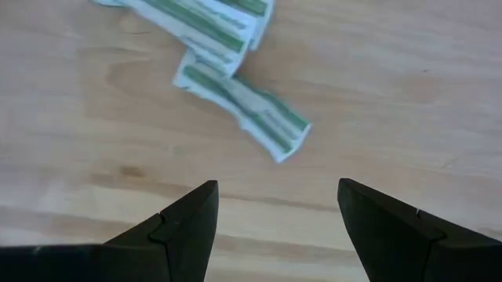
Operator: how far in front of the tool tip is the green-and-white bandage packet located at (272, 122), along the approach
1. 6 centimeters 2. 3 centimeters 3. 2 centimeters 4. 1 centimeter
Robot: 1.
